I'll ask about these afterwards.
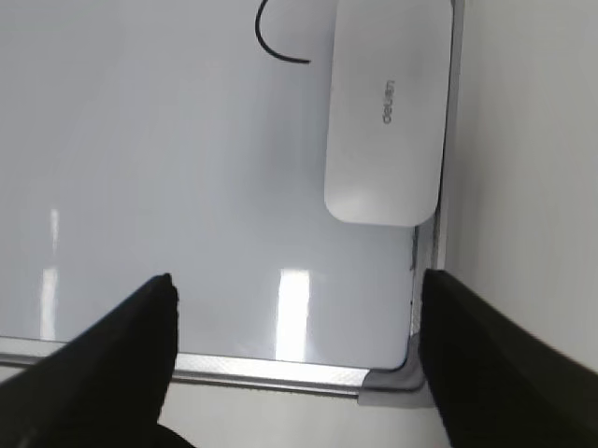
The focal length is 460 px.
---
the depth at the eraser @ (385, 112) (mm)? Approximately 245 millimetres.
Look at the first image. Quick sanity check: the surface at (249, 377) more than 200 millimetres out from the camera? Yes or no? Yes.
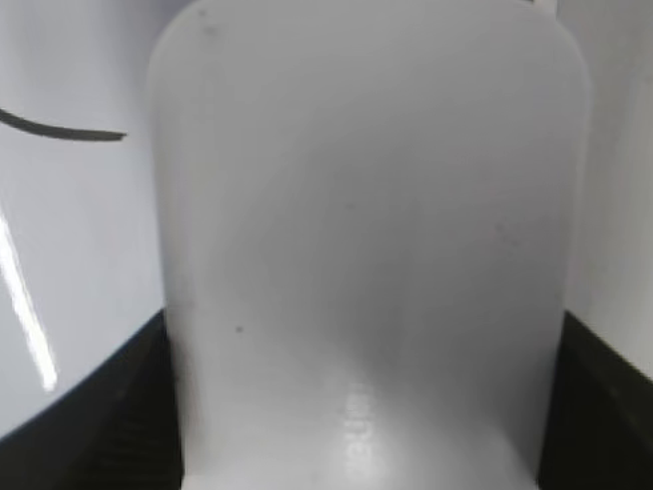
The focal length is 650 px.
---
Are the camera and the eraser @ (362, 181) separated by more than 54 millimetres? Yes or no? Yes.
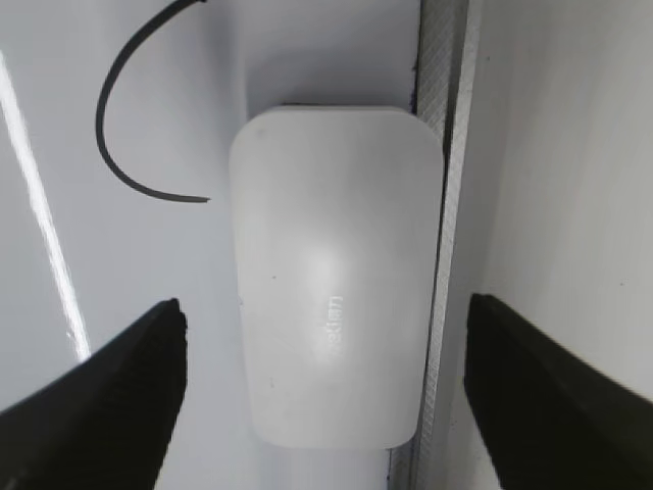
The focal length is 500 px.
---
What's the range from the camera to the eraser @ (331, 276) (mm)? The depth is 151 millimetres.
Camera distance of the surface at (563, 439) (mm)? That's 74 millimetres.
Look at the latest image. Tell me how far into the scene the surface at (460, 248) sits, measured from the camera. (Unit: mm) Looks like 196 millimetres.
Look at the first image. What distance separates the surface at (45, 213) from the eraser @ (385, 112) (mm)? About 220 millimetres apart.
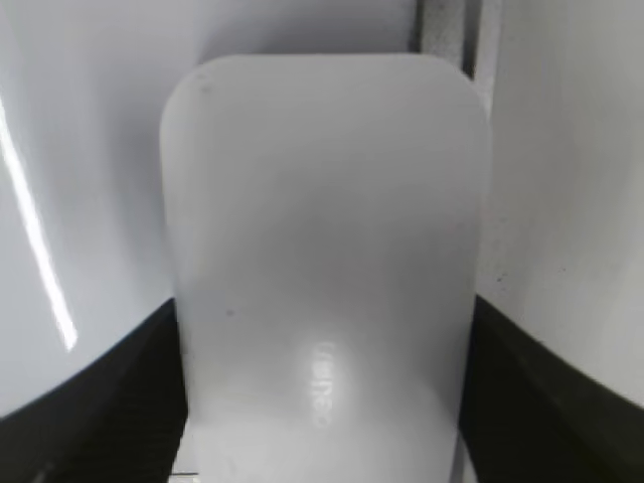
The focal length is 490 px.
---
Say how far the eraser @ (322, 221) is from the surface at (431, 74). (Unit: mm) 32 millimetres or so.
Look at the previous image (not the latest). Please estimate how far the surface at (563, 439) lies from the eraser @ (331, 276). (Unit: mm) That's roughly 86 millimetres.
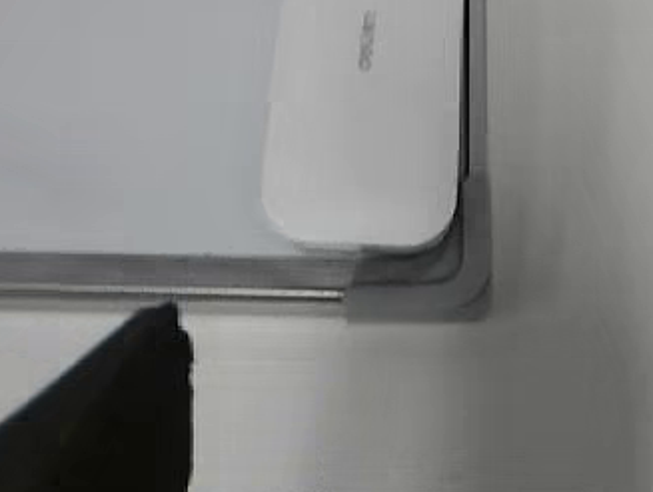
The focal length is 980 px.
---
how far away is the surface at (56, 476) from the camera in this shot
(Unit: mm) That's 89 millimetres.
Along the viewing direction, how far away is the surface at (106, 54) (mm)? 357 millimetres from the camera.
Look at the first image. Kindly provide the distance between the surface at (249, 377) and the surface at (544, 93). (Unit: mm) They're about 246 millimetres apart.
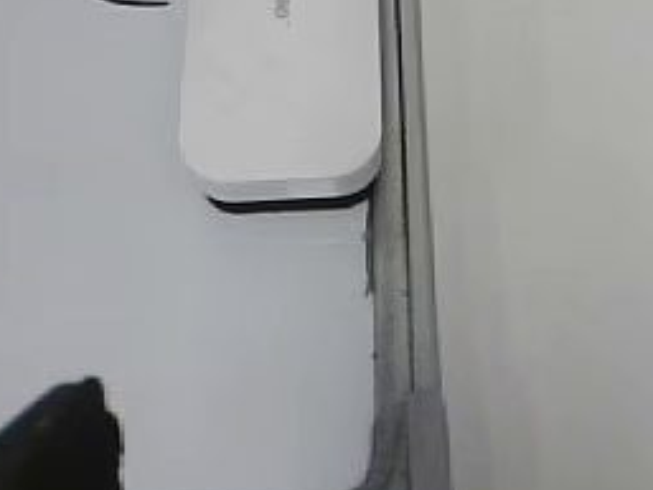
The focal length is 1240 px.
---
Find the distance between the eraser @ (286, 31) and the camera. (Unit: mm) About 397 millimetres.
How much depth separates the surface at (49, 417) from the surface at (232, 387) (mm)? Around 250 millimetres deeper.
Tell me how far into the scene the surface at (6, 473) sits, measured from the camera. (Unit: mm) It's roughly 102 millimetres from the lens.
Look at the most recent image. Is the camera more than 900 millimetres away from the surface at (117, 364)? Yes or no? No.
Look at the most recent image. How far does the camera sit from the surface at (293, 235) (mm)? About 386 millimetres.
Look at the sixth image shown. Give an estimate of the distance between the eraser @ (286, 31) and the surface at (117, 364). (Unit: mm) About 116 millimetres apart.
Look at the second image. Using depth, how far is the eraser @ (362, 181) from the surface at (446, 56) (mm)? About 20 millimetres.
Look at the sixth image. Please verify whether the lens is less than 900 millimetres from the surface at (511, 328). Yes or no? Yes.
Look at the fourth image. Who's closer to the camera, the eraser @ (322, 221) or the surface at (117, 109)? The eraser @ (322, 221) is closer to the camera.
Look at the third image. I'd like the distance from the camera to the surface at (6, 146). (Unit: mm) Roughly 175 millimetres from the viewpoint.
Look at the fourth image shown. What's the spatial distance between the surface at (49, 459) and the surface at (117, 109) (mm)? It comes to 84 millimetres.
